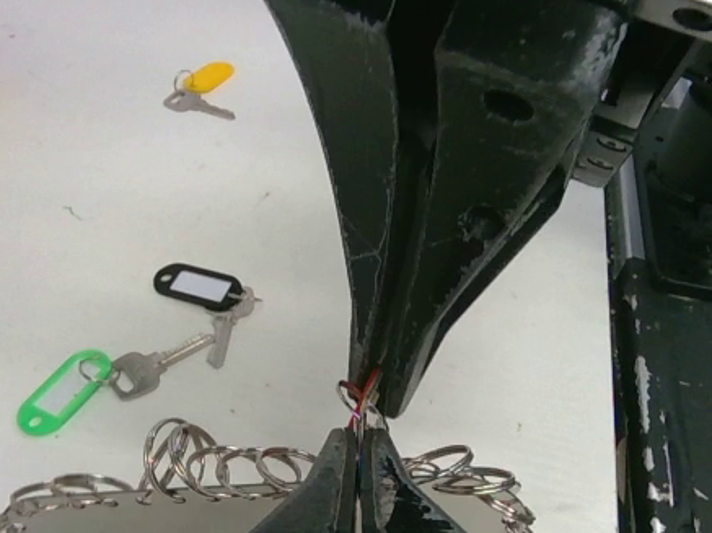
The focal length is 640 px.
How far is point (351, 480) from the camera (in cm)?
11.1
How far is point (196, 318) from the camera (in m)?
0.318
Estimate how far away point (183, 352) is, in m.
0.303
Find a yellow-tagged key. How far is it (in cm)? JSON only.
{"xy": [202, 82], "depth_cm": 46.3}
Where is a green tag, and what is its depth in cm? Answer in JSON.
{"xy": [83, 372], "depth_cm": 29.0}
